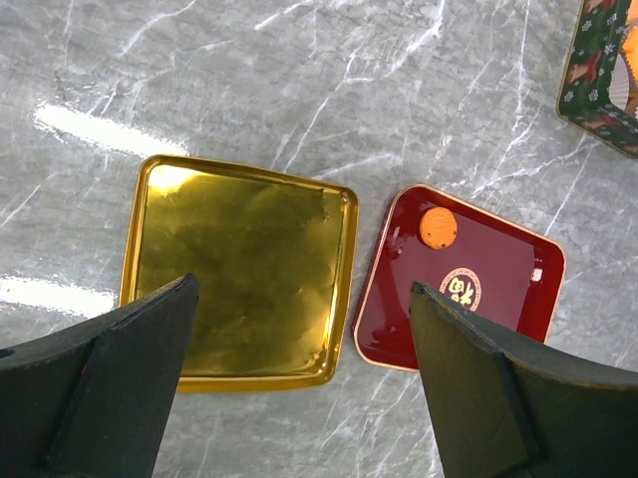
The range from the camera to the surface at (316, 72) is 32.7cm.
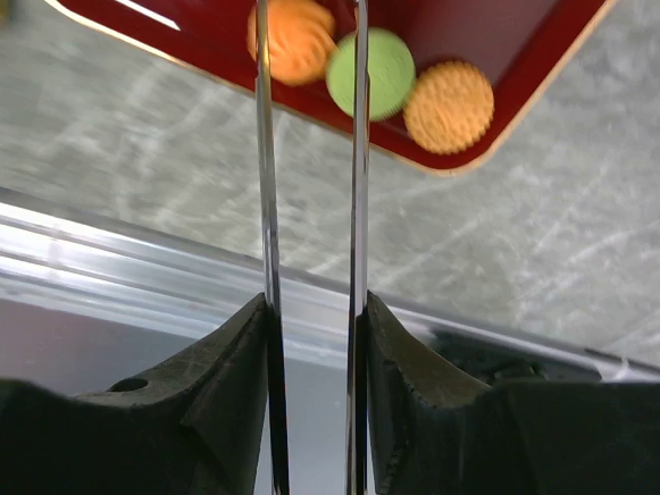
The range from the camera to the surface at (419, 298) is 35.7cm.
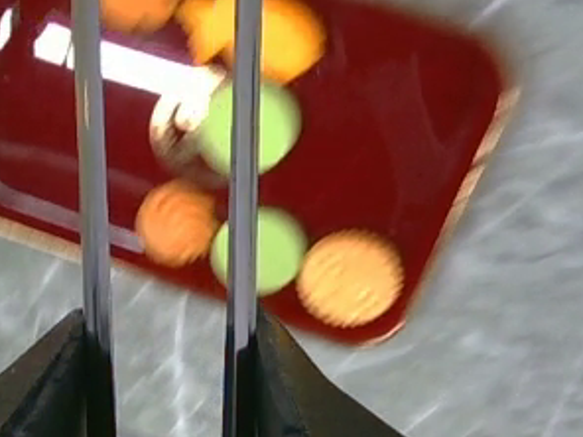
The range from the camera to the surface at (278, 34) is 33.4cm.
